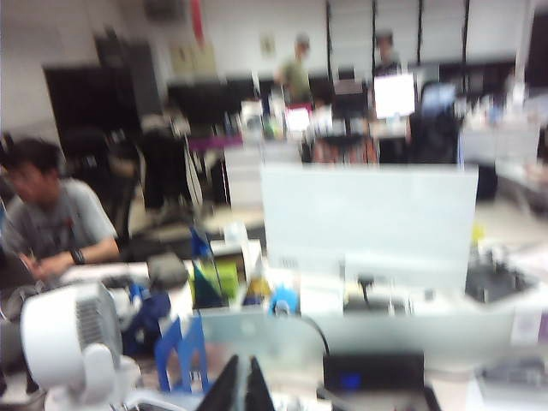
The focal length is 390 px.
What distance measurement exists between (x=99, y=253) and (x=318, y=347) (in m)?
1.158

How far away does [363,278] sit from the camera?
1055 millimetres

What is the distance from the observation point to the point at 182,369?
81.1 cm

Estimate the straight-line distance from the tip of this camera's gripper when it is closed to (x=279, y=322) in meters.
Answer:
0.857

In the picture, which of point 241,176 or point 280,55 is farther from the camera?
point 280,55

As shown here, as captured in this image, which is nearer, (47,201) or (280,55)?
(47,201)

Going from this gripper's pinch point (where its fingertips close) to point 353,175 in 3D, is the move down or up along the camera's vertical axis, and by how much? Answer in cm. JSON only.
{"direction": "up", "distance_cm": 11.7}

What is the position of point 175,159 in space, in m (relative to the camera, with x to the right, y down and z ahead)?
(-0.997, -0.444, 3.682)

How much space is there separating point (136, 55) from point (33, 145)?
139.70 inches

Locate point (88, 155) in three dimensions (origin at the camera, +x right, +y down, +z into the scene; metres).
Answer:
(-1.123, -0.299, 2.279)

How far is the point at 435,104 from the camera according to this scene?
3.594 m

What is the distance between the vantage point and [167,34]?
4.827 m

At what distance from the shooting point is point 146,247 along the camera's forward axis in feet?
7.679

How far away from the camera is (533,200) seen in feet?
12.184

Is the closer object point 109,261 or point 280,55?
point 109,261

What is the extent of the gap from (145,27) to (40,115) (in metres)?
1.655

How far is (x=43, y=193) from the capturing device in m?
1.744

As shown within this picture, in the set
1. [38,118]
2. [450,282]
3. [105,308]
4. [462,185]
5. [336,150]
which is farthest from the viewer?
[38,118]

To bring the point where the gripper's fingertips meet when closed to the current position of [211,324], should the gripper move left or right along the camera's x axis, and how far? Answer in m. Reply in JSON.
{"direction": "left", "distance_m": 0.157}

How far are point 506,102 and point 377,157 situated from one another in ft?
5.927

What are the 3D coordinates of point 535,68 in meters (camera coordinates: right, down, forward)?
(2.671, -1.448, 4.093)

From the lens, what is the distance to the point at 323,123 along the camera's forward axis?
11.461 ft

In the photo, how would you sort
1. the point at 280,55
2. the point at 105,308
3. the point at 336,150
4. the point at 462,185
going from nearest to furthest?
the point at 105,308
the point at 462,185
the point at 336,150
the point at 280,55

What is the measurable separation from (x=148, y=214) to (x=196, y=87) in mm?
1549

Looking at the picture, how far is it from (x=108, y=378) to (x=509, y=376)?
867 millimetres

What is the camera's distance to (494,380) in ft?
2.912

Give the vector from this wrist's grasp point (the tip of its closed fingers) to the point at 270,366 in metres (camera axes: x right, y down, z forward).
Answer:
(-0.019, 0.359, 0.874)
